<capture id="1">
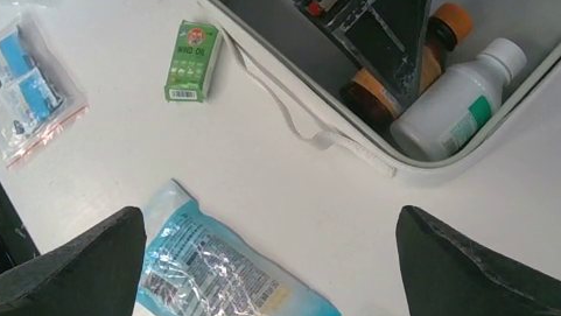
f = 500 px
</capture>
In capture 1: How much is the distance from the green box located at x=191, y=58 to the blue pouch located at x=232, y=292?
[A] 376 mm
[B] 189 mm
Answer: [B] 189 mm
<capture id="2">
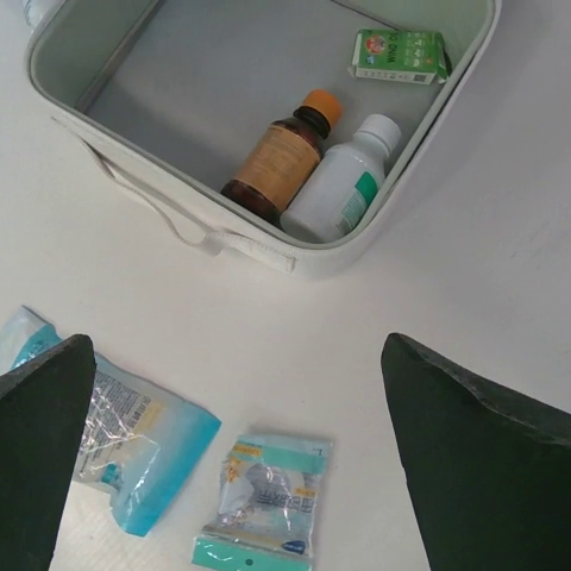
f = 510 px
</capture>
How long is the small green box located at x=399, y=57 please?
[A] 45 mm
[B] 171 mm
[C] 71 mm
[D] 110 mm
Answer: [C] 71 mm
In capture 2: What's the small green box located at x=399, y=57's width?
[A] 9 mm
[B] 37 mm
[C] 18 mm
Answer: [B] 37 mm
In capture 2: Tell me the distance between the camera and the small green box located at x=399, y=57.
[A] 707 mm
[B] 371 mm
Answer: [B] 371 mm
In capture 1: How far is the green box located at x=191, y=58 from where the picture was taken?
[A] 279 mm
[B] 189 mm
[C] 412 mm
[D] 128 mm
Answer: [C] 412 mm
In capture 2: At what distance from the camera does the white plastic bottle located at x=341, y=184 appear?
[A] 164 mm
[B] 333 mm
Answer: [B] 333 mm
